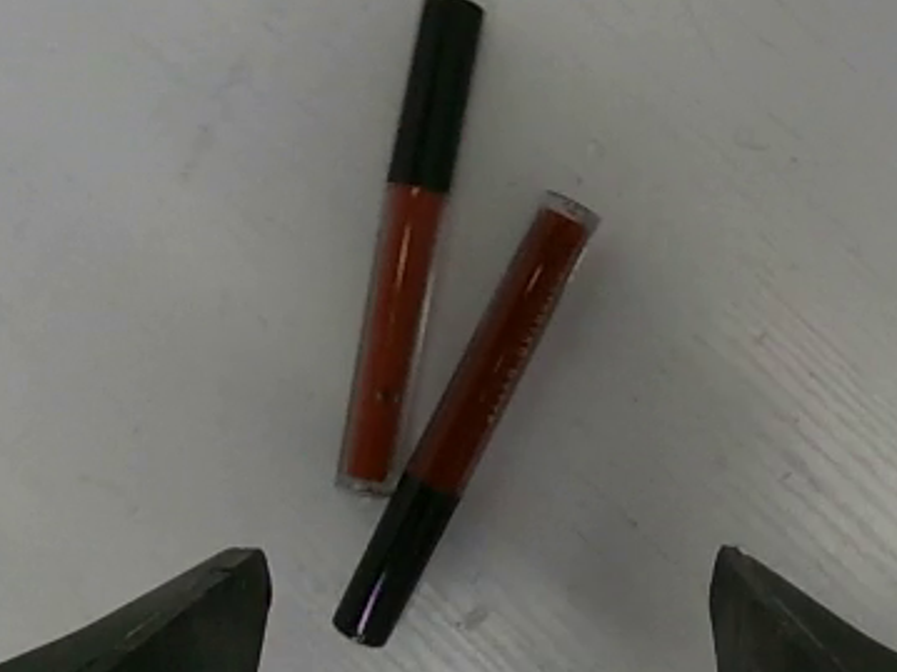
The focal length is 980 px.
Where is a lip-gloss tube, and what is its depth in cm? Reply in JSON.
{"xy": [503, 345], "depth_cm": 20.3}
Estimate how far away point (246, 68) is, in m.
0.211
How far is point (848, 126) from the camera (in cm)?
19.8
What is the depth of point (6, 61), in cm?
21.7
